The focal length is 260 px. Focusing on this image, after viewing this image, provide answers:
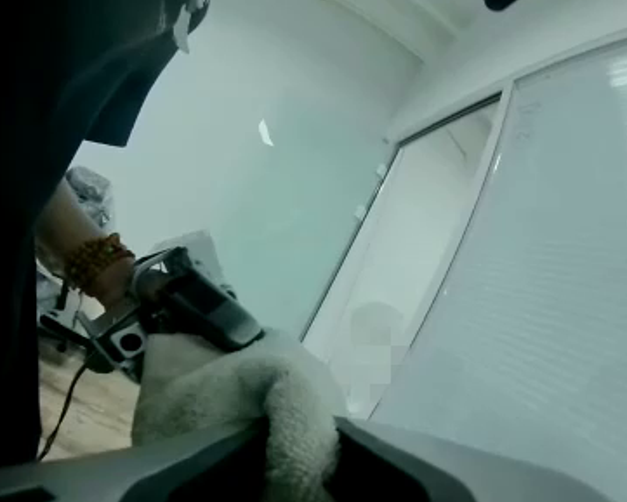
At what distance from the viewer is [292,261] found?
175.1 centimetres

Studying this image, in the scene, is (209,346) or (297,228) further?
(297,228)

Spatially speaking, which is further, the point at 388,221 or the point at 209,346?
the point at 388,221

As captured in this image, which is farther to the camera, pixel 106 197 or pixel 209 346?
pixel 106 197

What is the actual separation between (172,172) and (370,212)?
54.72 inches

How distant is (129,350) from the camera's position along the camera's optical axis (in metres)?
0.163

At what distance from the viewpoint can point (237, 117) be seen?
67.59 inches

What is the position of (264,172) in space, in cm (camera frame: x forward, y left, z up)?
(174.4, 32.2, 53.3)

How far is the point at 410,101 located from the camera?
6.131ft

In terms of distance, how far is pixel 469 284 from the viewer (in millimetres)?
717

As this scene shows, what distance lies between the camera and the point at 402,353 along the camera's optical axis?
2.626 feet

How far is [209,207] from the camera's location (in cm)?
167.7

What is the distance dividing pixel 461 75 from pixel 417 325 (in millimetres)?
1525

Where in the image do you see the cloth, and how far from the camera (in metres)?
(290, 455), 0.071 metres

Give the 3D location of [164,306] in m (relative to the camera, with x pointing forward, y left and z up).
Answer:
(0.165, 0.106, -0.037)

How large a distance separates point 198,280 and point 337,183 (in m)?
1.744

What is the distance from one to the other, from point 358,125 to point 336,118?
0.172 m

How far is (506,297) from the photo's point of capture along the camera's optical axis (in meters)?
0.586
